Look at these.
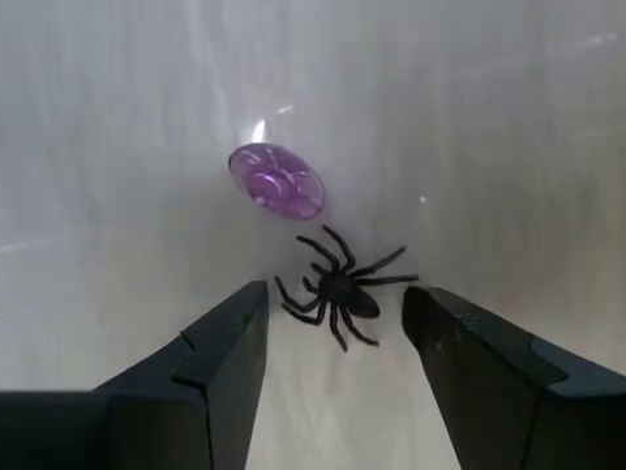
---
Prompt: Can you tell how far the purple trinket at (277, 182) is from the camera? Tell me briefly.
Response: Estimated at 9.8 centimetres.

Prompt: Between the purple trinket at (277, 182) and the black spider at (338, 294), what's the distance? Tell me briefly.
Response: About 3.1 centimetres apart.

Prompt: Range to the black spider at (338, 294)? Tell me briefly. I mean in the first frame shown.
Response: Maybe 10.4 centimetres.

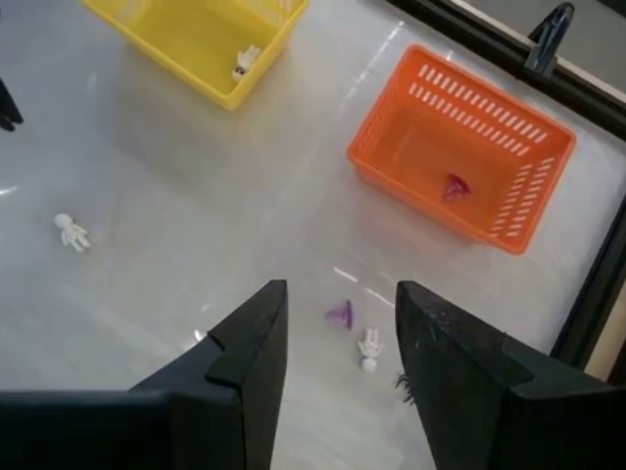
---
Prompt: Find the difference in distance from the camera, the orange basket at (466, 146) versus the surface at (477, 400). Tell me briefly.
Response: Close to 31.4 centimetres.

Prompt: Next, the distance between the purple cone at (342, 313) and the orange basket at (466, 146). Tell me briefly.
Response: Straight line: 18.7 centimetres.

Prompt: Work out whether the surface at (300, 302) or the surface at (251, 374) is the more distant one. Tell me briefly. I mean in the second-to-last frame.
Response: Probably the surface at (300, 302).

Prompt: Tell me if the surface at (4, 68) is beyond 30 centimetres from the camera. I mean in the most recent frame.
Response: yep

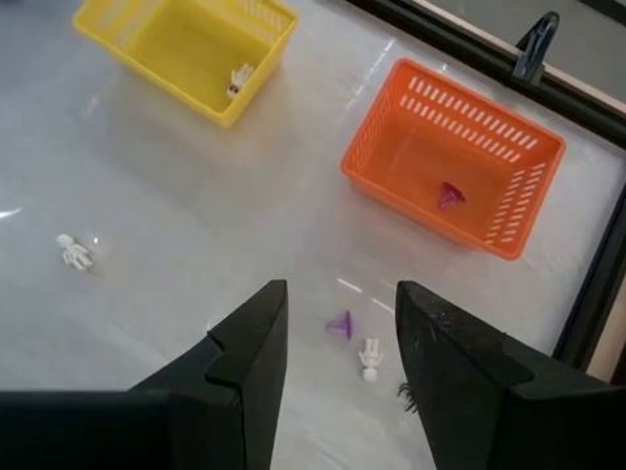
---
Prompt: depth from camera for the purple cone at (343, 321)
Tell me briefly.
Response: That's 35.9 centimetres.

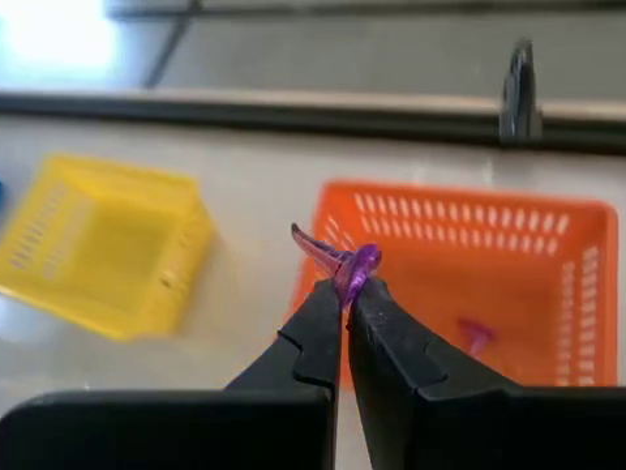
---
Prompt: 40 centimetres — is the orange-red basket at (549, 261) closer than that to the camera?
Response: yep

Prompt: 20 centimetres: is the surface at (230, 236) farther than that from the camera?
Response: yep

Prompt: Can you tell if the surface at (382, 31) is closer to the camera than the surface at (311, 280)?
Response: nope

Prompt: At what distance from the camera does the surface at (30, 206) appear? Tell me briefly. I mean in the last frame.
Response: That's 32.8 centimetres.

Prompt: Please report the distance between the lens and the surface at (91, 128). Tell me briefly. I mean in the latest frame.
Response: Depth: 42.8 centimetres.

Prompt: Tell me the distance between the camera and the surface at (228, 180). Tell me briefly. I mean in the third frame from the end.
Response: It's 36.7 centimetres away.

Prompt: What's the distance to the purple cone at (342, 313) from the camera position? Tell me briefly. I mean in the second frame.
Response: That's 35.6 centimetres.

